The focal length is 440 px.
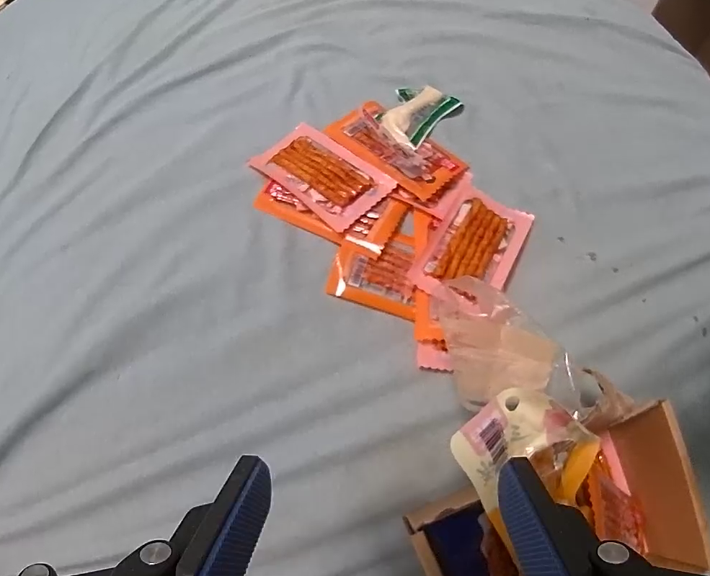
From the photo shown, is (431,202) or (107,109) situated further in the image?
(107,109)

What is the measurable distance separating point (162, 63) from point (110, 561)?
47.2cm

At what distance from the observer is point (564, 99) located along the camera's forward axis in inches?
15.08

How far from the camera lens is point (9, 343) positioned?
302mm

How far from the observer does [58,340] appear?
302 mm

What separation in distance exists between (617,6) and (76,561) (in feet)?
2.839

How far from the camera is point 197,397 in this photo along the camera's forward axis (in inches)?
11.24

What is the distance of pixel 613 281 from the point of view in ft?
1.021

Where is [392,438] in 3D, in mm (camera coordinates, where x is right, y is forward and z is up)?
(24, 274, -96)

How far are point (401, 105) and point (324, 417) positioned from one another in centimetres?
25.6

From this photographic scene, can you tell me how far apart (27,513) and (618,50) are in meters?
0.765

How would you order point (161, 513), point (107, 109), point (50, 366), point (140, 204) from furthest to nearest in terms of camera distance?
point (107, 109)
point (140, 204)
point (50, 366)
point (161, 513)

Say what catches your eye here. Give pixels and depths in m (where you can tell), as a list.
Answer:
- crumpled clear bag (492, 347)
- open cardboard box (680, 477): 0.198 m
- bed (103, 253): 0.329 m
- green-and-white sachet (424, 113): 0.357 m
- tall yellow-and-pink pouch (499, 441): 0.170 m

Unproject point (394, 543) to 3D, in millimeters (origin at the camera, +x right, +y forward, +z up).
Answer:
(23, 248, -161)

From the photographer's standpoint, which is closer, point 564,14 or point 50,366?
point 50,366

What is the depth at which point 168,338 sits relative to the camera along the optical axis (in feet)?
0.989

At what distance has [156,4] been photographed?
0.464 m

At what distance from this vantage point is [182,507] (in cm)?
25.7
